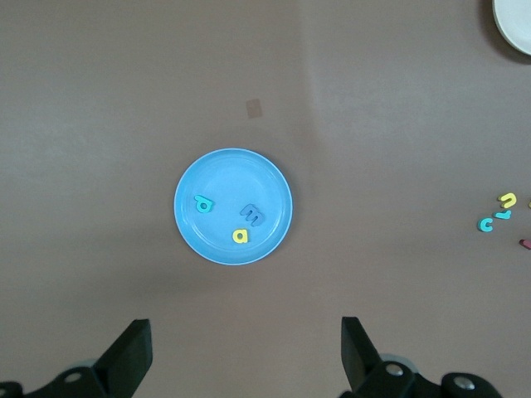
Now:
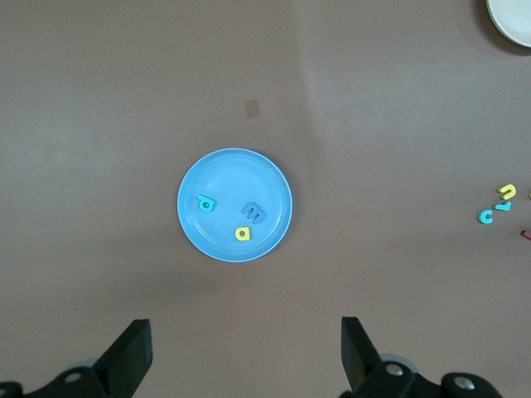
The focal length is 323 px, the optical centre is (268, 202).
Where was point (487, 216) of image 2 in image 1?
[487, 224]
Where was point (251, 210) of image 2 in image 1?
[250, 212]
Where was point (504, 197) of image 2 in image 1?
[505, 206]
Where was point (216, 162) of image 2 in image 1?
[216, 162]
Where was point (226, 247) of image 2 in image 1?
[223, 249]
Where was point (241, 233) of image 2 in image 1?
[239, 235]
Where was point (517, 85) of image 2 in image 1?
[520, 94]
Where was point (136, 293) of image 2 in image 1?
[128, 295]
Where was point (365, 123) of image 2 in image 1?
[368, 126]
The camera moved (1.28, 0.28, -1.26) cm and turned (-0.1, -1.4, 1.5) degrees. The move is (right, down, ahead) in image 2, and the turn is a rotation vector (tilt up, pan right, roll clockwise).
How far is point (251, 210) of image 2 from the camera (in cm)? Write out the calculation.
Match in image 1: (250, 212)
Lens distortion: small
Without the rotation = (250, 212) rotated by (0.1, 1.4, -1.5) degrees = (258, 212)
Disparity in x = 258 − 251 = 7 px, too small to triangulate
Depth by eye ≈ 57.4 cm
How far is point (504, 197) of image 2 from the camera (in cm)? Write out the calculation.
Match in image 1: (505, 206)
Lens distortion: small
Without the rotation = (505, 206) rotated by (0.1, 1.4, -1.5) degrees = (517, 199)
Disparity in x = 517 − 504 = 13 px
Pixels from centre = 517 − 268 = 249 px
Depth = (focal length × move right − pixels from centre × move ahead) ÷ disparity = (323 × 1.28 − 249 × (-1.26)) ÷ 13 = (413.44 − (-313.74)) ÷ 13 = 727.18 ÷ 13 = 55.9 cm
